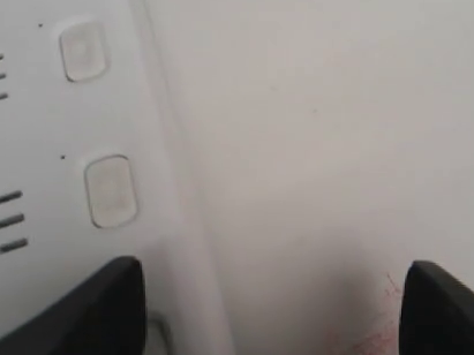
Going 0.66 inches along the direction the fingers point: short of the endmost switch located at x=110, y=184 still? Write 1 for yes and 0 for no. 1
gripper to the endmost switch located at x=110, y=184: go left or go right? left
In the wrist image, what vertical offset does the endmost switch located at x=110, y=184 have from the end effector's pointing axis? 0.8 inches up
